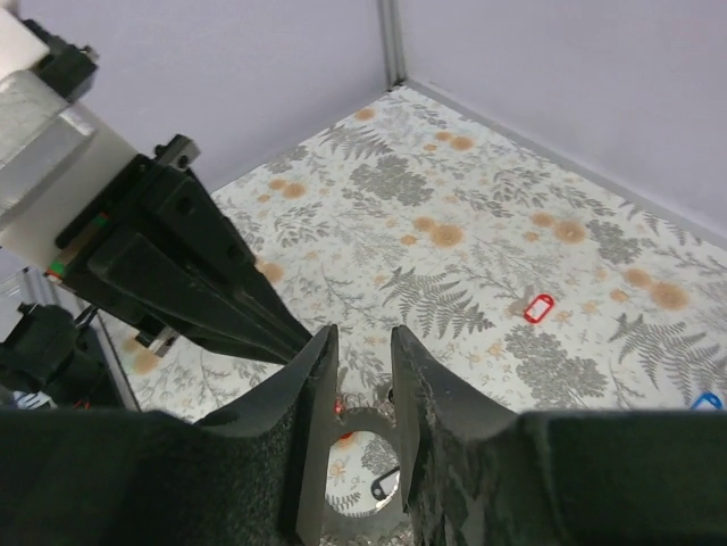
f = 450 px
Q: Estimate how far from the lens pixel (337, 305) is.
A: 60.4 cm
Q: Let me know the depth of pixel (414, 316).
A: 57.6 cm
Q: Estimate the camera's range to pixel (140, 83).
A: 69.0 cm
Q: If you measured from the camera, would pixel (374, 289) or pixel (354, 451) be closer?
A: pixel (354, 451)
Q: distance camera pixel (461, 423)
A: 7.1 cm
